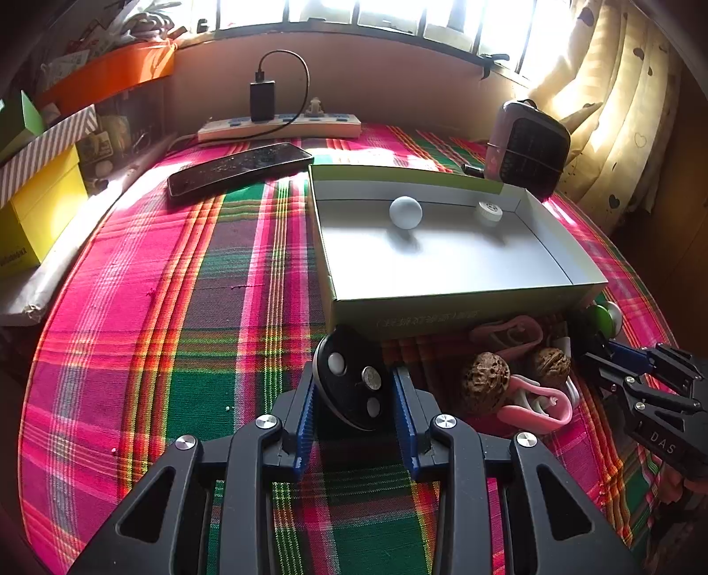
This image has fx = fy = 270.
Guess how far the surface at <192, 309> is from the lens. Use inches. Format: JSON
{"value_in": 6}
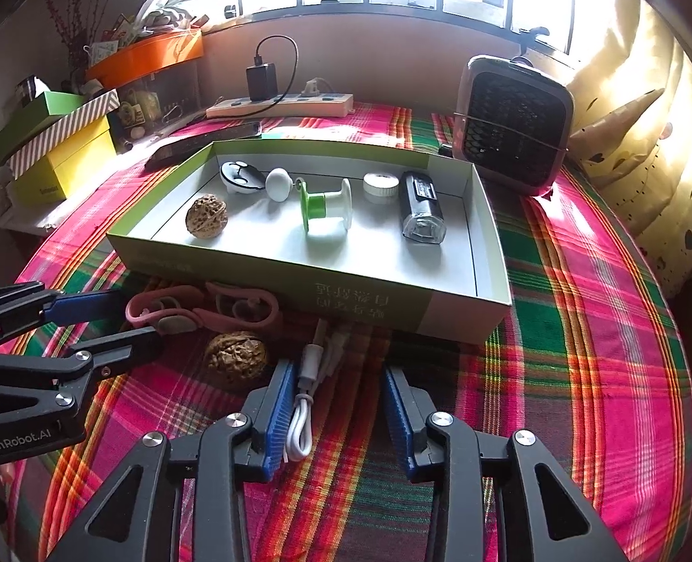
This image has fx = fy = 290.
Guess how far the surface at <204, 68> is from the lens. Use inches. Format: JSON
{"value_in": 18}
